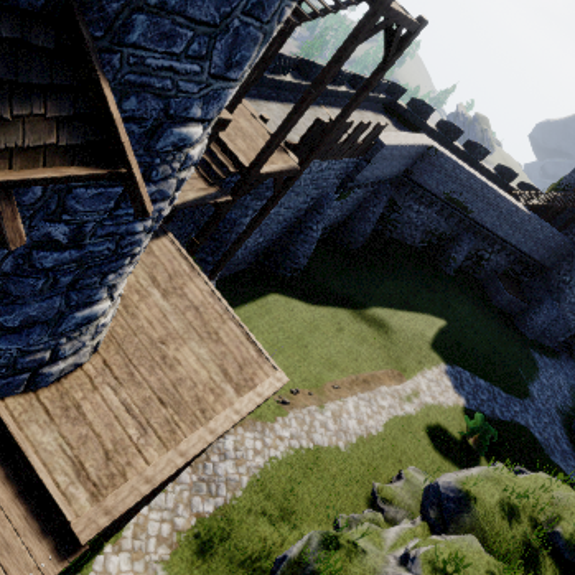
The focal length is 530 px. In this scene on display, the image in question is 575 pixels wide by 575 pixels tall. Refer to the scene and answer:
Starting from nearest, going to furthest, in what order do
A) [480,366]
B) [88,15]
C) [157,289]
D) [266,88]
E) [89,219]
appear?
[88,15], [89,219], [157,289], [266,88], [480,366]

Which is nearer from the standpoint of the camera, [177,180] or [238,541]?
[177,180]

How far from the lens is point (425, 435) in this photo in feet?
76.1

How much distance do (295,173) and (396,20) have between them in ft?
19.7

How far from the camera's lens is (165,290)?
10.9 m

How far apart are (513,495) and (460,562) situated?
4.62 meters

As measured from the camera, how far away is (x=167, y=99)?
18.4ft

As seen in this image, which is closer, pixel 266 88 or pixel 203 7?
pixel 203 7

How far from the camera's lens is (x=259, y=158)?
14.7 m

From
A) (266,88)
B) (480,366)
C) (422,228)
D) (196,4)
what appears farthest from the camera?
(422,228)

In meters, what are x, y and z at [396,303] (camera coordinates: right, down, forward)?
(6.61, 0.85, 31.60)

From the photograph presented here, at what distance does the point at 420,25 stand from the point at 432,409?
17140 millimetres

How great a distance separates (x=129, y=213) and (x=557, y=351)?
4327cm

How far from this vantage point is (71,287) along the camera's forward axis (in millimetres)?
7488

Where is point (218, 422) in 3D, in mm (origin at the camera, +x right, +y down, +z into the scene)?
(-1175, 2302, 9594)

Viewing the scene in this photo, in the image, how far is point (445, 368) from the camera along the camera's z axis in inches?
1121

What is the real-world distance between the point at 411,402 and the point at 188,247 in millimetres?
13152

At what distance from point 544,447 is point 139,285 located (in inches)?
1020

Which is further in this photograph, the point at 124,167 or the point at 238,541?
the point at 238,541

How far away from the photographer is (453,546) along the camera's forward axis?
42.9 feet

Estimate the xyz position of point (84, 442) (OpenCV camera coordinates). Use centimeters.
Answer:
(-287, 216, 801)

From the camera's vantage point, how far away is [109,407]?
28.2 feet

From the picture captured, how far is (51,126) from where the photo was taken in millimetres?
4172
